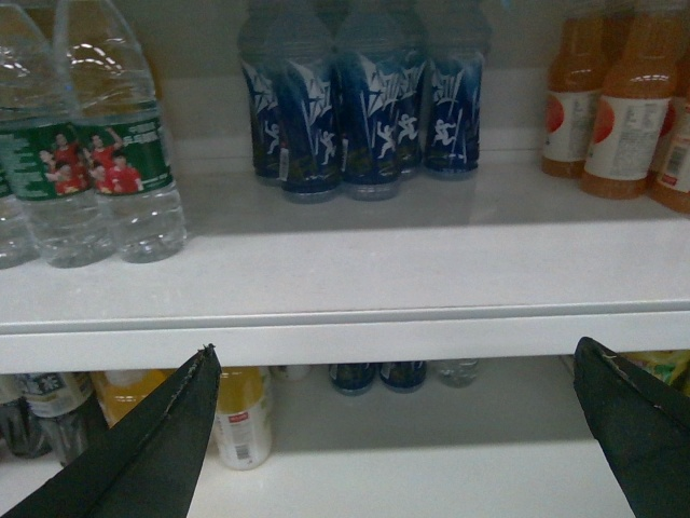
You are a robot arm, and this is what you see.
[INFO] more distant of pixel (431, 264) / pixel (524, 135): Pixel (524, 135).
[INFO] sensor-to-pixel (219, 137) distance: 566 millimeters.
[INFO] distance from pixel (524, 135) to pixel (191, 491): 593 millimeters.
[INFO] point-to-point distance pixel (411, 414)–pixel (431, 264): 315 millimeters.
[INFO] pixel (191, 491) depth from viewpoint: 87 millimeters.
[INFO] distant one of pixel (126, 285), pixel (568, 93): Pixel (568, 93).
[INFO] line length pixel (219, 137) to pixel (126, 285): 292 millimeters.
